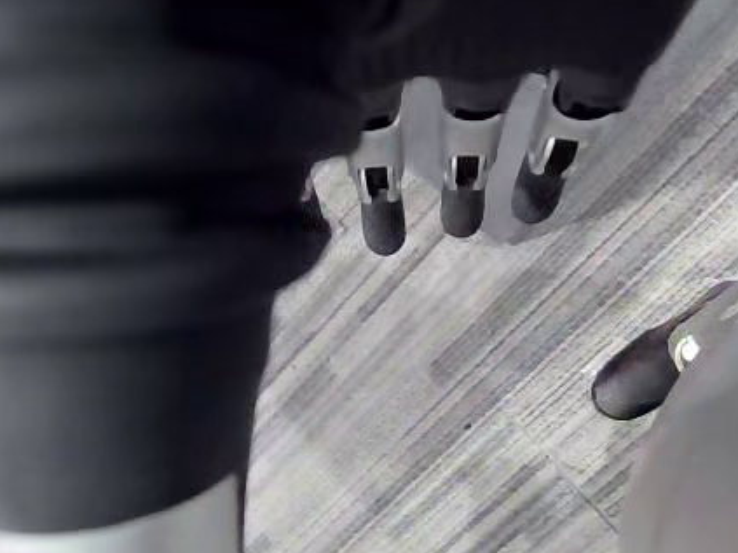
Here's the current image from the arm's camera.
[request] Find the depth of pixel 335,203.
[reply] From where the picture was taken, pixel 335,203 is about 68 cm away.
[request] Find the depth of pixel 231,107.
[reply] From where the picture was taken, pixel 231,107 is about 6 cm away.
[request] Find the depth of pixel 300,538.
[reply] From where the picture was taken, pixel 300,538 is about 66 cm away.
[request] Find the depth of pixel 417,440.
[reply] From where the picture was taken, pixel 417,440 is about 62 cm away.
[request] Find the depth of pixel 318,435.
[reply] From where the picture was taken, pixel 318,435 is about 66 cm away.
